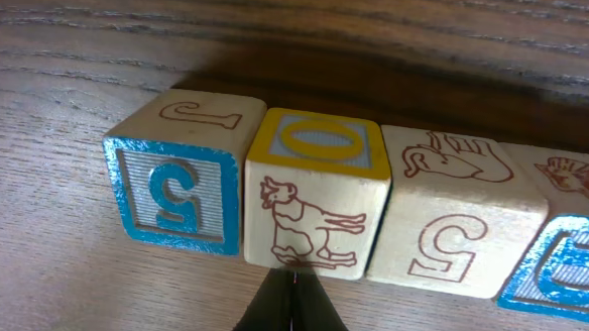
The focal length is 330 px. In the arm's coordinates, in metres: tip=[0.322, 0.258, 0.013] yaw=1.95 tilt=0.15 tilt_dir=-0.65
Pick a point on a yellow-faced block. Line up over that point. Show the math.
Yellow-faced block: at (317, 184)
Spot straight below the gripper: (298, 229)
Offset right in the picture ≈ 0.007 m
Offset up in the picture ≈ 0.040 m
Picture right, in the arm's axes = (cos(yaw), sin(yaw)) = (cos(1.95), sin(1.95)) = (-0.370, 0.929)
Picture up, in the arm's axes = (-sin(yaw), cos(yaw)) = (-0.929, -0.370)
Move = offset right × picture right + offset up × picture up = 0.007 × (-0.370, 0.929) + 0.040 × (-0.929, -0.370) = (-0.040, -0.008) m
New position = tip + move = (0.322, 0.258) + (-0.040, -0.008) = (0.282, 0.250) m
Distance to move = √((-0.040)² + (-0.008)²) = 0.041 m
Lined up before the move (within 0.02 m)? 0.041 ≥ 0.02, so no
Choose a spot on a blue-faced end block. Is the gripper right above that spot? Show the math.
Blue-faced end block: at (170, 233)
Spot straight below the gripper: (298, 229)
Offset right in the picture ≈ -0.027 m
Offset up in the picture ≈ 0.022 m
Picture right, in the arm's axes = (cos(yaw), sin(yaw)) = (cos(1.95), sin(1.95)) = (-0.370, 0.929)
Picture up, in the arm's axes = (-sin(yaw), cos(yaw)) = (-0.929, -0.370)
Move = offset right × picture right + offset up × picture up = -0.027 × (-0.370, 0.929) + 0.022 × (-0.929, -0.370) = (-0.010, -0.033) m
New position = tip + move = (0.322, 0.258) + (-0.010, -0.033) = (0.312, 0.225) m
Distance to move = √((-0.010)² + (-0.033)²) = 0.034 m
Lined up (within 0.02 m)? 0.034 ≥ 0.02, so no
